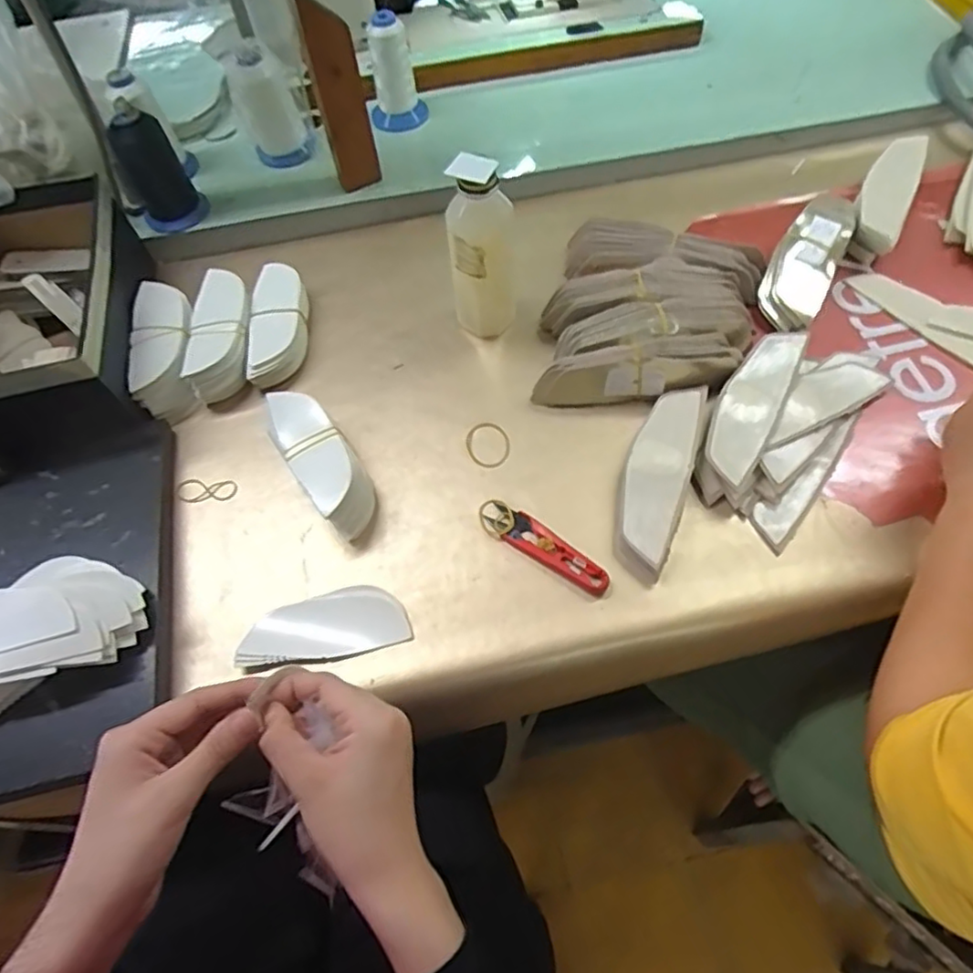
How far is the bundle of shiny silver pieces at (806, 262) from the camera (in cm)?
63.0
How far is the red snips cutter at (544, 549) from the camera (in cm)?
53.5
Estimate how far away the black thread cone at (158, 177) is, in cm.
70.0
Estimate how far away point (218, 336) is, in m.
0.61
